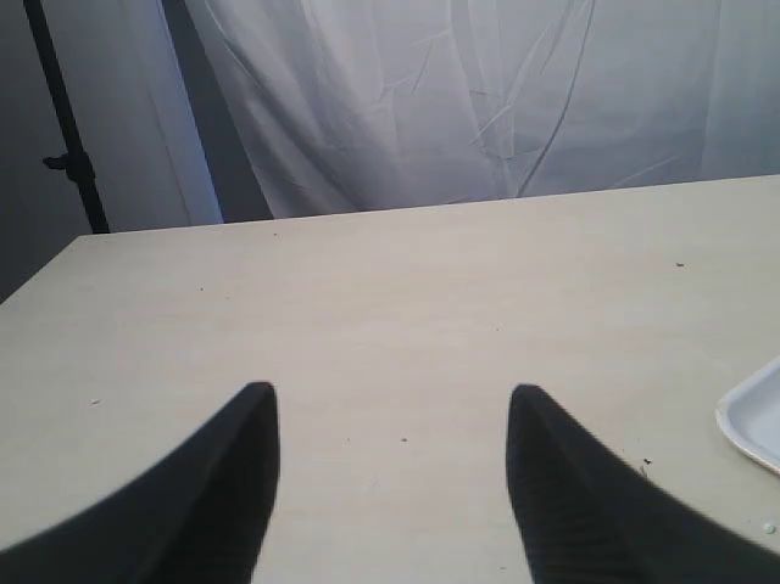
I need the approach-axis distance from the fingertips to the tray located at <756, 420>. Looking down the gripper's axis, the fingertips are behind the tray located at <756, 420> by 19.9cm.
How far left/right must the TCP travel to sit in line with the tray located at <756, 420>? Seen from the wrist camera, the tray located at <756, 420> is offset from the fingertips by 21.3cm to the right.
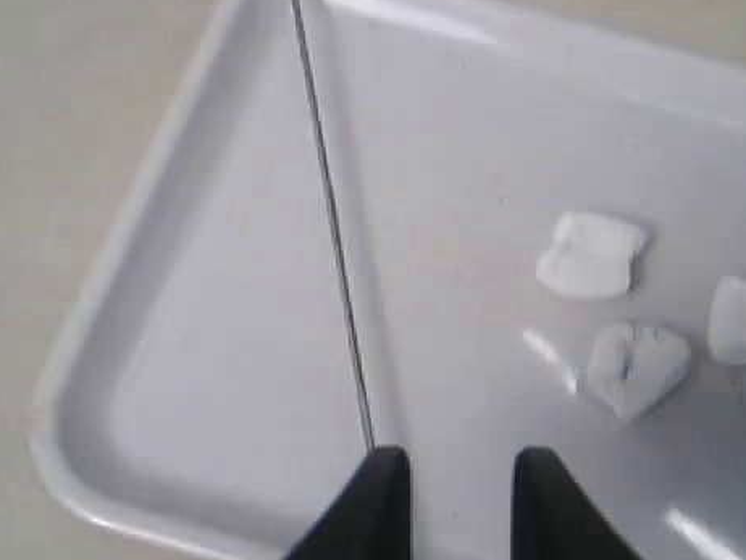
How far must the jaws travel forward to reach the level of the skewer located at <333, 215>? The remaining forward travel before the fingers are even with the skewer located at <333, 215> is 14.2cm.
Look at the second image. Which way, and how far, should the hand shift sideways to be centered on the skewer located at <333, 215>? To be in line with the skewer located at <333, 215>, the fingertips should slide 4.0cm to the left.
